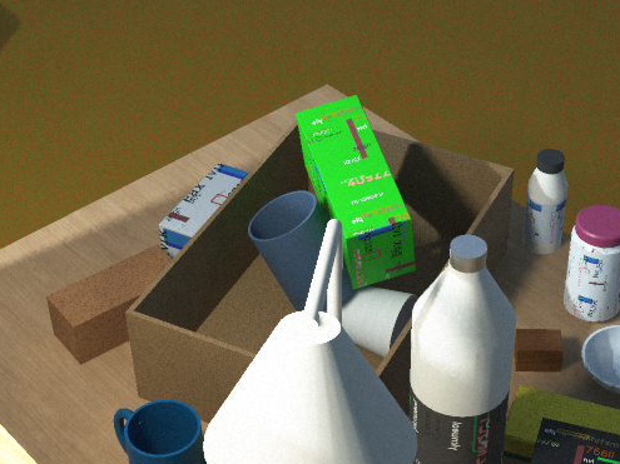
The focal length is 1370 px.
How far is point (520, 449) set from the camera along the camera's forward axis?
4.363 ft

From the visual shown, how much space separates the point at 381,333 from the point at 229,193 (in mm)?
269

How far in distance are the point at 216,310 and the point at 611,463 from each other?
0.482 m

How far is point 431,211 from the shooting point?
62.65 inches

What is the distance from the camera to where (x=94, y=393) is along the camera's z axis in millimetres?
1425

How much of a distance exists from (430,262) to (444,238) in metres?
0.046

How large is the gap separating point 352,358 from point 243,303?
0.660 m

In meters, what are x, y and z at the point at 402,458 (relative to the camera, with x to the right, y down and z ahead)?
(0.060, 0.146, 0.883)

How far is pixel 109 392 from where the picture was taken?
1426 mm

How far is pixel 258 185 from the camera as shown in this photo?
1528 mm

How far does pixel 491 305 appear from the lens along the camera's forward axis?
1128mm

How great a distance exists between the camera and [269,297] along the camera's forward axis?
1.527m

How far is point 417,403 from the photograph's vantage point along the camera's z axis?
120.1cm

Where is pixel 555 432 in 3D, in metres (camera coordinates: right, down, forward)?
(0.228, 0.186, 1.270)

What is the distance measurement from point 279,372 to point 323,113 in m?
0.621

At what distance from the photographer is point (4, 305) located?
153.2 cm

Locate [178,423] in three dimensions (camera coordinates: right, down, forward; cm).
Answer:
(-12.4, 18.1, 129.3)
